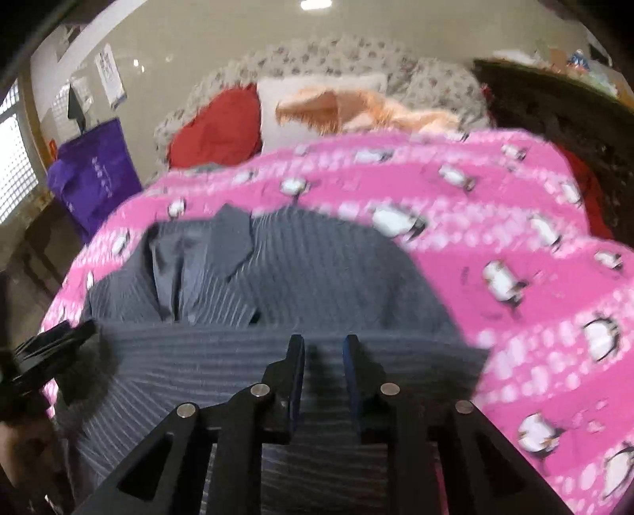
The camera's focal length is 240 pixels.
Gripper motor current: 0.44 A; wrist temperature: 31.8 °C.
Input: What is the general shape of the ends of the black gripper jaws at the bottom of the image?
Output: The ends of the black gripper jaws are narrow and elongated.
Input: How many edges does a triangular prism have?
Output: Nine edges
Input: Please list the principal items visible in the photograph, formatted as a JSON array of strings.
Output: ["shirt", "blanket", "bed", "red pillow", "white pillow", "purple bag", "wall", "black gripper jaws"]
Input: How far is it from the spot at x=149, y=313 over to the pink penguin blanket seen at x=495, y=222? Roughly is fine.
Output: 36 centimeters.
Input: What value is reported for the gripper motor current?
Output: The reported gripper motor current is 0.44 A.
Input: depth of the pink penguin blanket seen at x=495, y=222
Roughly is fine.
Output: 19 centimeters.
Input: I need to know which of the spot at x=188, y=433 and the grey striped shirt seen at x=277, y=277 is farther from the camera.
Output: The grey striped shirt seen at x=277, y=277.
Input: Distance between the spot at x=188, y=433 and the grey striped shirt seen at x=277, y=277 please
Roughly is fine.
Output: 12 centimeters.
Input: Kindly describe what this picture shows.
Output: The picture shows a bedroom in which a garment lies on a bed with a brightly patterned cover, with pillows behind it and black gripper jaws in the foreground.
